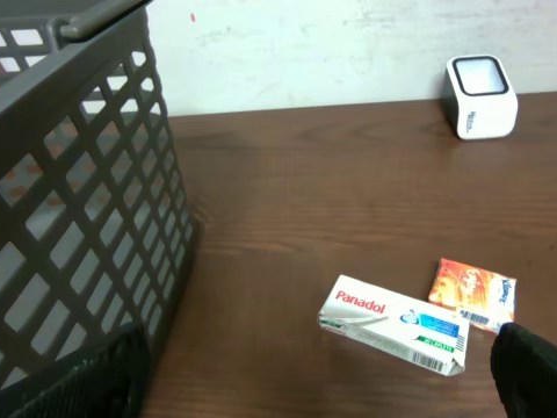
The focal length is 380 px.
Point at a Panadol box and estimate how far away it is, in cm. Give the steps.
Location: (403, 325)
Edge pixels: (329, 297), (465, 350)
Size in the image = sqrt((465 - 329)^2 + (350 - 297)^2) = 146 px
True size ≈ 12.6 cm
Distance = focal length * true size / size in the image = 380 * 12.6 / 146 = 32.8 cm
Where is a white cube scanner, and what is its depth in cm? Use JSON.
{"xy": [477, 94], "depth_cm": 54.1}
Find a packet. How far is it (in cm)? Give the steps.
Location: (472, 290)
Edge pixels: (434, 283), (512, 308)
Size in the image = sqrt((512 - 434)^2 + (308 - 283)^2) = 82 px
True size ≈ 7.4 cm
Distance = focal length * true size / size in the image = 380 * 7.4 / 82 = 34.3 cm
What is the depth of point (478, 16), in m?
0.582
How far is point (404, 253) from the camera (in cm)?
42.3
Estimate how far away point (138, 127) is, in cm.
27.7
